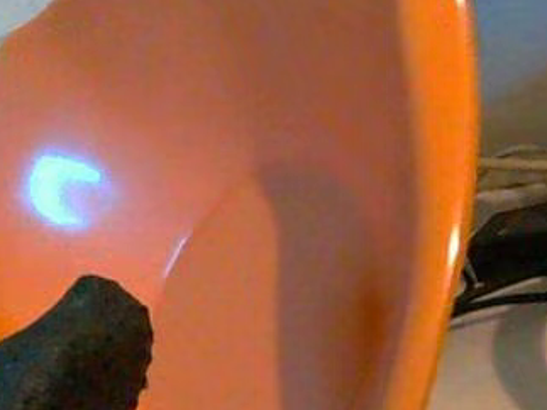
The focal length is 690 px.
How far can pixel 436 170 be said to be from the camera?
84 millimetres

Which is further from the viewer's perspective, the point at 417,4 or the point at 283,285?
the point at 283,285

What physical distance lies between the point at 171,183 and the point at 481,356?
26.7cm

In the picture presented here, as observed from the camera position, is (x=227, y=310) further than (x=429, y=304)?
Yes

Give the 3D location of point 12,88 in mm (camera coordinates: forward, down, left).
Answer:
(213, -34, 77)

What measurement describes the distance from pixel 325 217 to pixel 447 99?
0.059 metres

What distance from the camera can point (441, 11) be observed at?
9.0cm

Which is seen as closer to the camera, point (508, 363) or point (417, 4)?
point (417, 4)

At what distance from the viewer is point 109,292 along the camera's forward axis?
0.311 ft

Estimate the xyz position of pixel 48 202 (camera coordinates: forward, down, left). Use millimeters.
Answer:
(201, 0, 64)

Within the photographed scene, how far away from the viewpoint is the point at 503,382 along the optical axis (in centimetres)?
35.2

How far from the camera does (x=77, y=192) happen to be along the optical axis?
200 mm

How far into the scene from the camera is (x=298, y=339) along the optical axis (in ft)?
0.450

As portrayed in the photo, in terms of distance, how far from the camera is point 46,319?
88 mm

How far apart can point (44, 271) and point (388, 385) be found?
0.145 m

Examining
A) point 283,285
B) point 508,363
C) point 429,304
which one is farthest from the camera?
point 508,363

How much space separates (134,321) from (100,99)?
125 mm

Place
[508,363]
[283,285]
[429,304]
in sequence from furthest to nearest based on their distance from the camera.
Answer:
[508,363] > [283,285] > [429,304]

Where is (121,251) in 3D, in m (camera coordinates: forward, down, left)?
(0.193, 0.013, 0.042)

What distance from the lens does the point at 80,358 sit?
7.9cm

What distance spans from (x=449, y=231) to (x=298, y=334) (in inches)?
2.45

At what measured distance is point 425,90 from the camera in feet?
0.288

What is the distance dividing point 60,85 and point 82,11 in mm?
23
